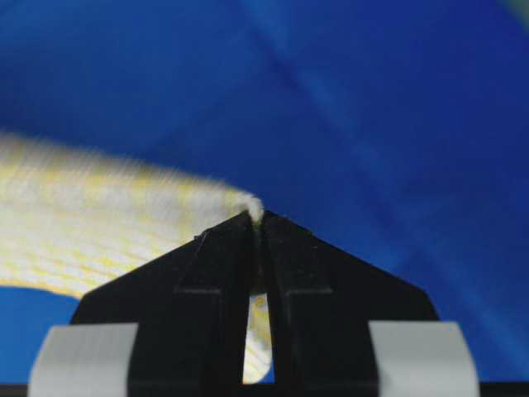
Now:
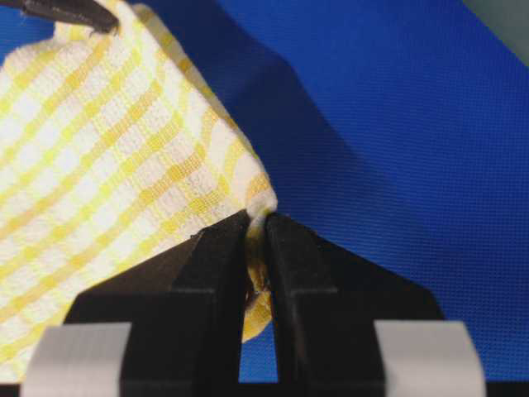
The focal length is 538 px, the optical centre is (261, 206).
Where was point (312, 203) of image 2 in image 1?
[377, 113]
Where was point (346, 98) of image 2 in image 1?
[407, 46]
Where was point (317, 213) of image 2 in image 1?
[381, 120]
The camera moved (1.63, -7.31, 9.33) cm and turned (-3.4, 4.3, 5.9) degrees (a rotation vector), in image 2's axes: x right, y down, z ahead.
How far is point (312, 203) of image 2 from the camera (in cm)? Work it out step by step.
In image 1: (377, 113)
Lens distortion: small
With the camera's turn undone = (377, 113) rotated by (3.4, -4.3, -5.9) degrees = (325, 72)
Shift in y = 72 - 203 = -131 px
Pixels from centre = 72 - 206 = -134 px
Depth = (focal length × move down - pixels from centre × move ahead) / shift = (538 × (-7.31) - (-134) × 9.33) / (-131) = (-3932.78 - (-1250.22)) / (-131) = -2682.56 / (-131) = 20.5 cm
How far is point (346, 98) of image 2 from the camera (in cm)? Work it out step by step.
In image 1: (407, 46)
Lens distortion: small
With the camera's turn undone = (407, 46) rotated by (3.4, -4.3, -5.9) degrees = (348, 1)
Shift in y = 1 - 98 = -97 px
Pixels from centre = 1 - 206 = -205 px
Depth = (focal length × move down - pixels from centre × move ahead) / shift = (538 × (-7.31) - (-205) × 9.33) / (-97) = (-3932.78 - (-1912.65)) / (-97) = -2020.13 / (-97) = 20.8 cm
